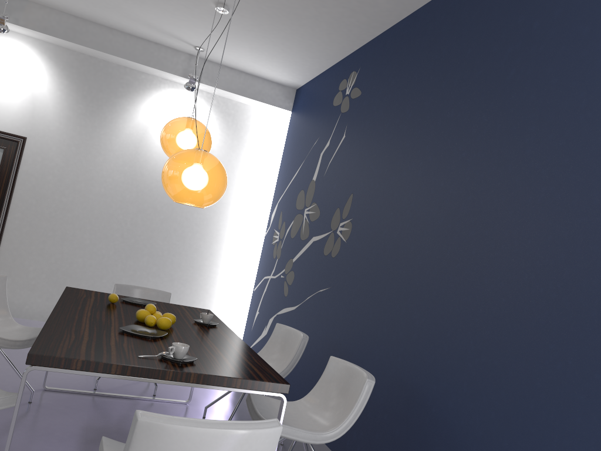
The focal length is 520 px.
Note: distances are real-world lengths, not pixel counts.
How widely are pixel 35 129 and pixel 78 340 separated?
14.7 ft

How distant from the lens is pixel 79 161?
20.4 ft

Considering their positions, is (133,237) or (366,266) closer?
(366,266)

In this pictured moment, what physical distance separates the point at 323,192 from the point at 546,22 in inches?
108

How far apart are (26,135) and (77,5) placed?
5.22ft

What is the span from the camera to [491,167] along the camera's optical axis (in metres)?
2.93

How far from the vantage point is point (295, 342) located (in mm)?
3986

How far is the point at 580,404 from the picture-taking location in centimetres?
211

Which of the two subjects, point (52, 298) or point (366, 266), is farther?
point (52, 298)

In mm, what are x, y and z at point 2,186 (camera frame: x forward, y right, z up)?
(5961, -3412, 447)

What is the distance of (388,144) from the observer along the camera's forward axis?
4127mm

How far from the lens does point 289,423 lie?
289 cm

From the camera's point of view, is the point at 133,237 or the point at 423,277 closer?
the point at 423,277

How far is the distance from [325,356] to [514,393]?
2.09 meters

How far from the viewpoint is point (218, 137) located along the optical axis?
679 cm

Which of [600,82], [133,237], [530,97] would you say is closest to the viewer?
[600,82]

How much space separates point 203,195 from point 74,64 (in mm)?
4424

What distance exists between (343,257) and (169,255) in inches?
117

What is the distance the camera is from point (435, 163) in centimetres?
345

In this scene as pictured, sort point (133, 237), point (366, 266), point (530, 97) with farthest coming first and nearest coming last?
1. point (133, 237)
2. point (366, 266)
3. point (530, 97)

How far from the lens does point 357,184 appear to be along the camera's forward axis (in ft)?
14.7

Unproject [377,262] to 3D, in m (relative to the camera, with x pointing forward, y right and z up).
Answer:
(3.88, 0.58, -0.27)

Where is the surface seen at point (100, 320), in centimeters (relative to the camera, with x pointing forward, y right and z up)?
(296, -114, -54)
